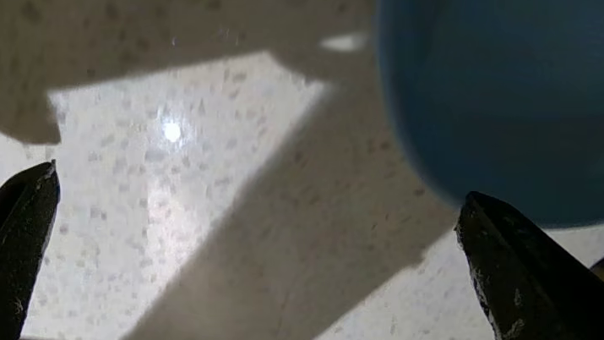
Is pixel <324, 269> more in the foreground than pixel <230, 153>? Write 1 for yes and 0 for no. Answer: 0
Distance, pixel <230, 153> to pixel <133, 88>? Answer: 3.5 cm.
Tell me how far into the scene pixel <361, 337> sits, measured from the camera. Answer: 26.1 cm.
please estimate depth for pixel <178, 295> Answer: 18.9 cm.
